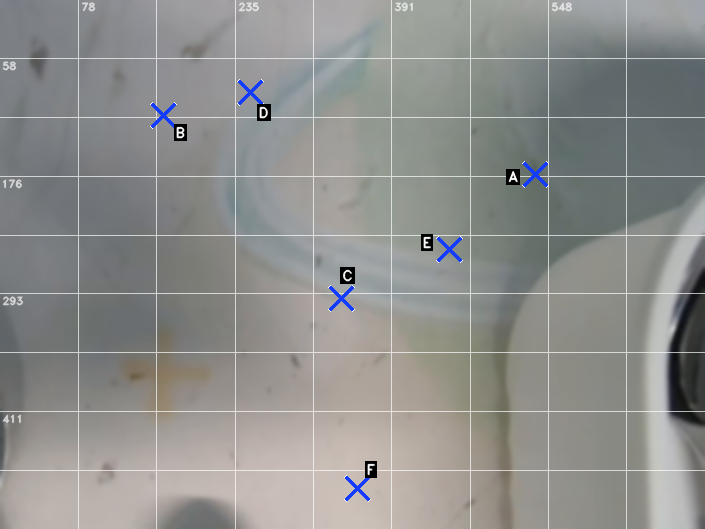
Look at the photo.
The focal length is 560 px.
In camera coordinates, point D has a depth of 0.17 m.
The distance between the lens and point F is 0.17 m.
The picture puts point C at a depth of 0.17 m.
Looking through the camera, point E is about 0.18 m away.
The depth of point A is 0.20 m.
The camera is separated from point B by 0.16 m.
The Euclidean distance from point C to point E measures 0.04 m.
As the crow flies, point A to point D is 0.10 m.
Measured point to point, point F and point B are 0.12 m apart.
